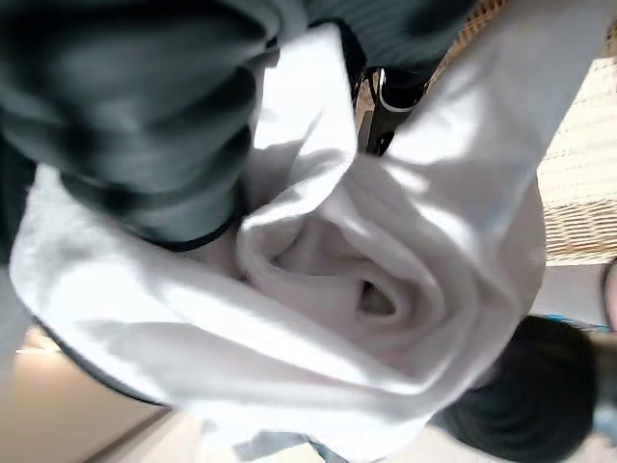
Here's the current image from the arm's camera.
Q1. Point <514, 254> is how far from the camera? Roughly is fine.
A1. 13 cm

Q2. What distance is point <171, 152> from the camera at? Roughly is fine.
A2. 6 cm

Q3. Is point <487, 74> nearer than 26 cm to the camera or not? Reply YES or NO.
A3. YES

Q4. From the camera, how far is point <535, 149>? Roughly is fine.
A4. 12 cm

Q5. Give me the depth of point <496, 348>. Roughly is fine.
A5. 10 cm

